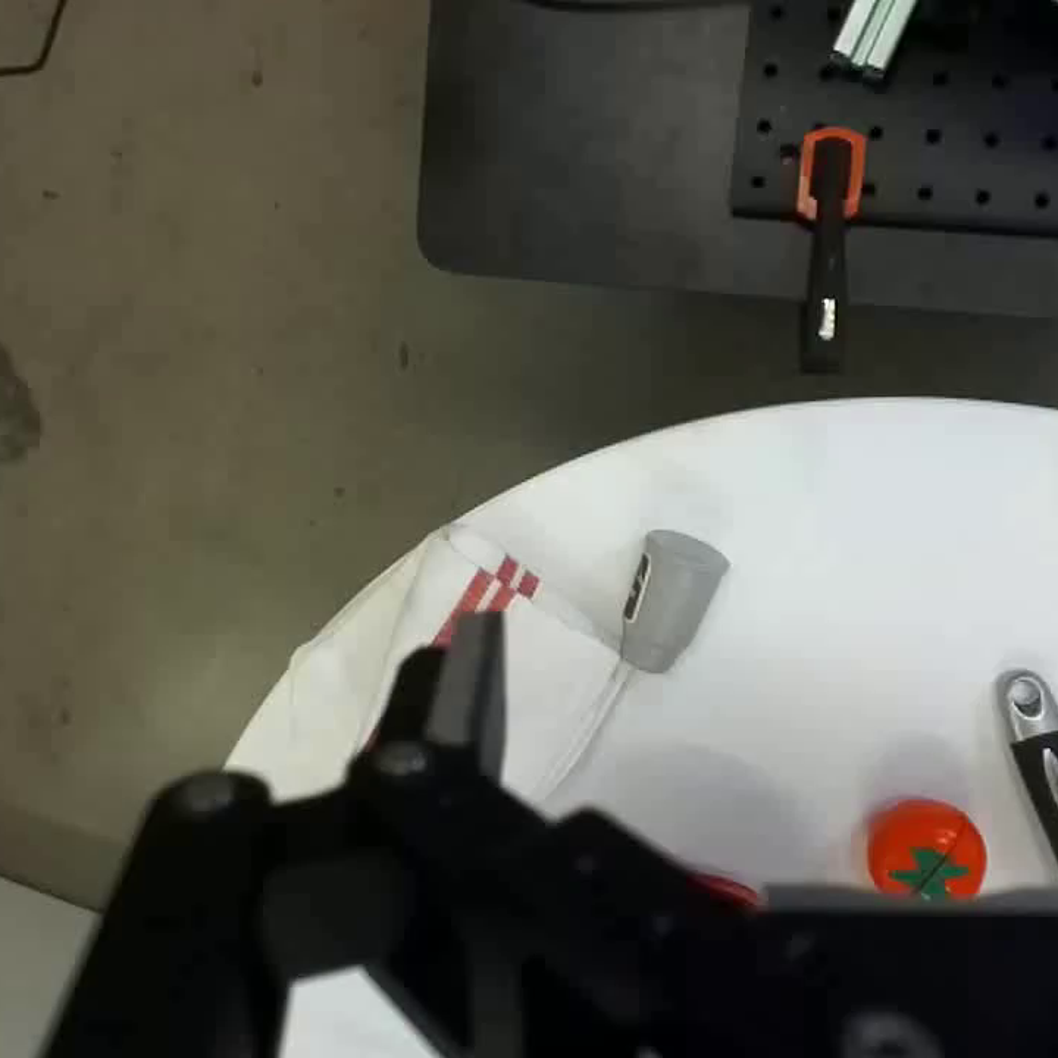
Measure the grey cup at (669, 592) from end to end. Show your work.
True size ≈ 7.8 cm
Edges: (636, 667), (694, 537)
Size in pixels = √((694 − 636)² + (667 − 537)²) = 142 px
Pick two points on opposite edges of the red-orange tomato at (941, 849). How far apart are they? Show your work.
True size ≈ 6.1 cm
Edges: (866, 849), (985, 849)
Size in pixels = 985 − 866 = 119 px
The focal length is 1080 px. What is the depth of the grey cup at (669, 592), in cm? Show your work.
Distance = focal length × true size ÷ size in pixels = 1080 × 7.8 ÷ 142 = 59.3 cm
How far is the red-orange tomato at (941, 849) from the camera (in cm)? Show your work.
Distance = focal length × true size ÷ size in pixels = 1080 × 6.1 ÷ 119 = 55.4 cm
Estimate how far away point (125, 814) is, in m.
1.56
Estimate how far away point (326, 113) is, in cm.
137.1
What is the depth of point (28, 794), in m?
1.59
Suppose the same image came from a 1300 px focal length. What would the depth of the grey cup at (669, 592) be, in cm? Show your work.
Distance = focal length × true size ÷ size in pixels = 1300 × 7.8 ÷ 142 = 71.4 cm
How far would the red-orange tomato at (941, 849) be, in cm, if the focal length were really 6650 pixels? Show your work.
Distance = focal length × true size ÷ size in pixels = 6650 × 6.1 ÷ 119 = 340.9 cm
